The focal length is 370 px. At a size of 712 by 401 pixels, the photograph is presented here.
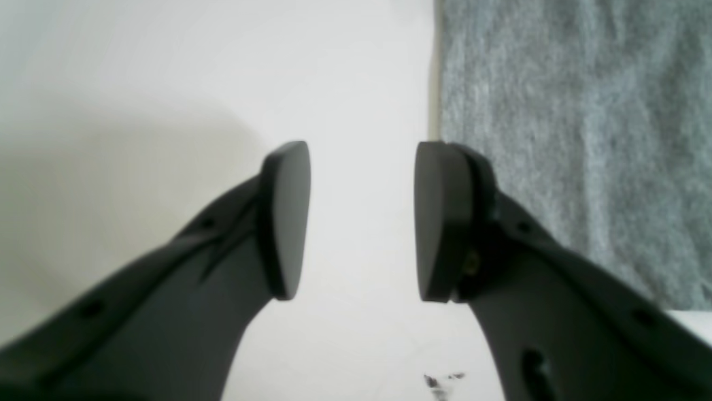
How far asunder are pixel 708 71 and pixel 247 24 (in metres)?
0.238

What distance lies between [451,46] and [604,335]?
16.3 centimetres

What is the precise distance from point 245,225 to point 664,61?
0.214 meters

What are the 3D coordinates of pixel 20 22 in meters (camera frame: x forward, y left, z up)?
(0.216, 0.195, 0.103)

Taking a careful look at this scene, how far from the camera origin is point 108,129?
0.205 metres

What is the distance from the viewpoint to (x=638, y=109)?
175 millimetres

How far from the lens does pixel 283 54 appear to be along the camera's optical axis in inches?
7.74

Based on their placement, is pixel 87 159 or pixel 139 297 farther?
pixel 87 159

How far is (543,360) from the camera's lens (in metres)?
0.071

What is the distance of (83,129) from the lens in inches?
8.11

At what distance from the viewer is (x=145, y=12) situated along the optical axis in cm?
20.8

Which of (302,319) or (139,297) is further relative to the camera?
(302,319)

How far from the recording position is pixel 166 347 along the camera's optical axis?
64mm

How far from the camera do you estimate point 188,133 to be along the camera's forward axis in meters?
0.199

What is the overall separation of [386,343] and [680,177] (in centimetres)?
16.0

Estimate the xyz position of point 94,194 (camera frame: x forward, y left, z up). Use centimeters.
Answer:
(20.2, 14.0, 0.3)

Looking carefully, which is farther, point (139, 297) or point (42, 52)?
point (42, 52)

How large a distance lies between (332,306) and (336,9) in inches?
6.02

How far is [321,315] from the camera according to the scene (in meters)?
0.178

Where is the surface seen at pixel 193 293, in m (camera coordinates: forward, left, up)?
(0.071, 0.030, -0.017)
